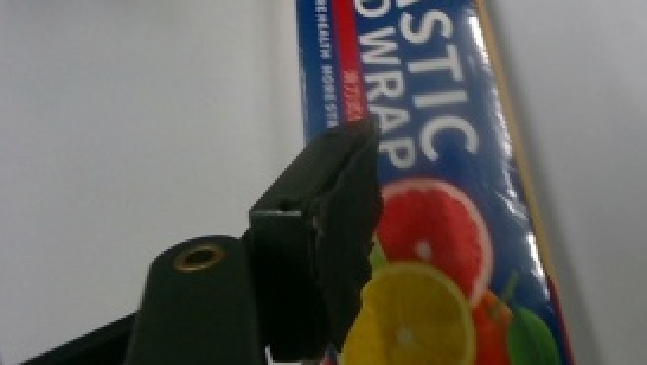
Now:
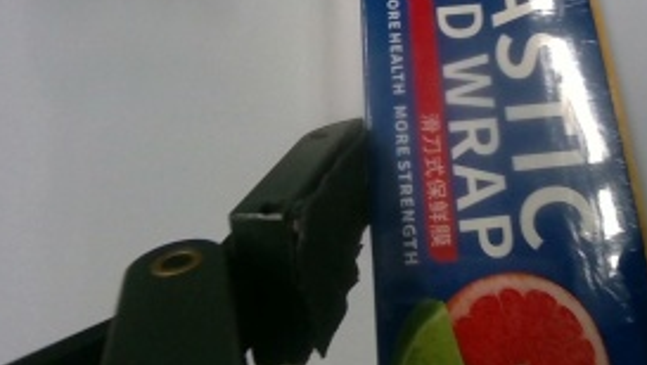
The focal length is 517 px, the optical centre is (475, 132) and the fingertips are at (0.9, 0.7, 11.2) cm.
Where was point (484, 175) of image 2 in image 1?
[392, 111]
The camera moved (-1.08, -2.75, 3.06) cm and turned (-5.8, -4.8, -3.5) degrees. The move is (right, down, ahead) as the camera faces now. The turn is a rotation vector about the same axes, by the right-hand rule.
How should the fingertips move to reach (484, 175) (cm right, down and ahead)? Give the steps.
Same point in image 1: (392, 111)
Lens distortion: small
Corrected for the turn = (392, 111) rotated by (5.8, 4.8, 3.5) degrees = (438, 55)
Shift in y = 55 - 175 = -120 px
Pixels from centre = 55 - 132 = -77 px
Depth = (focal length × move down - pixels from centre × move ahead) / shift = (517 × (-2.75) - (-77) × 3.06) / (-120) = (-1421.75 - (-235.62)) / (-120) = -1186.13 / (-120) = 9.9 cm
Right of the camera = (x - centre x) × depth / focal length = (484 - 475) × 9.9 / 517 = 0.2 cm
Down from the camera = (y - centre y) × depth / focal length = (175 - 132) × 9.9 / 517 = 0.8 cm
Offset = (right, down, depth) - fingertips = (0.2, 0.8, 9.9) - (0.9, 0.7, 11.2) = (-0.7, 0.1, -1.3) cm
Between the fingers? yes
